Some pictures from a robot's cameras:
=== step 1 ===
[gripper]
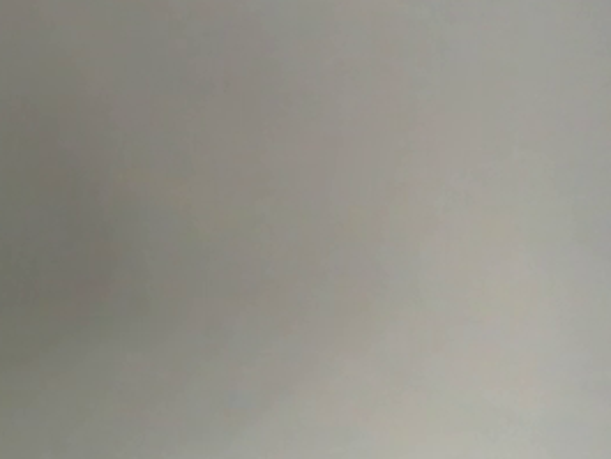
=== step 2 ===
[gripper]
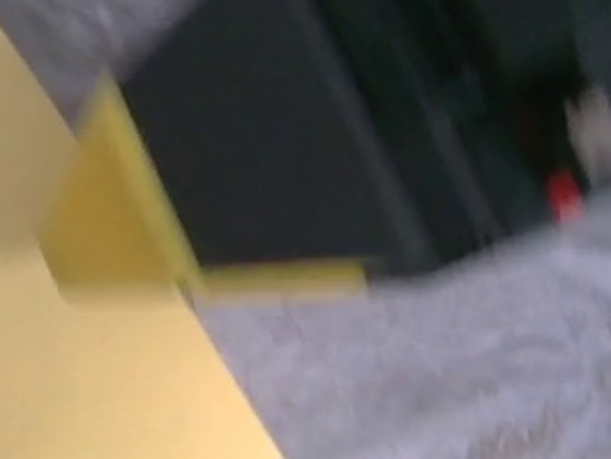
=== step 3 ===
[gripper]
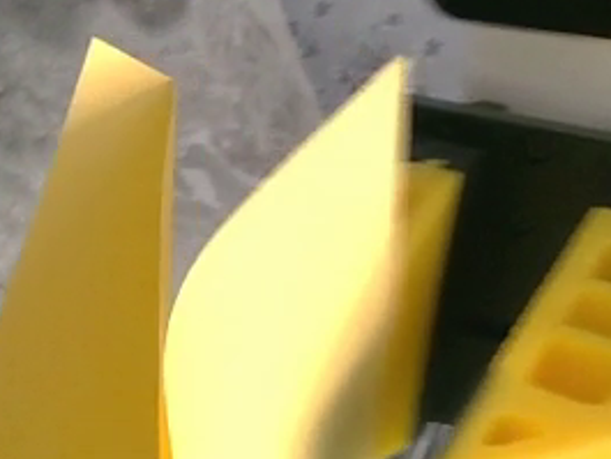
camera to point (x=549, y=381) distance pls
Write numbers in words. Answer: fourteen centimetres
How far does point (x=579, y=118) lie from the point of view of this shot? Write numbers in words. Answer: twenty centimetres
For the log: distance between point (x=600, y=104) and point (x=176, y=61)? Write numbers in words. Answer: thirty-one centimetres
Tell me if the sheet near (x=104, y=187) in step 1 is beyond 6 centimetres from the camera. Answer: yes
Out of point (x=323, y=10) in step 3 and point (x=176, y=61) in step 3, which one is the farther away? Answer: point (x=323, y=10) in step 3
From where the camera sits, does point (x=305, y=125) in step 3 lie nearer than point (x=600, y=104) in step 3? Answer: no
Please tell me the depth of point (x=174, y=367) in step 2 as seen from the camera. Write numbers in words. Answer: twenty-five centimetres
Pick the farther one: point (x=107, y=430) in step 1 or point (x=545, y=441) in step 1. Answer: point (x=545, y=441) in step 1
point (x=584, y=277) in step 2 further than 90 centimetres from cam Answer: no
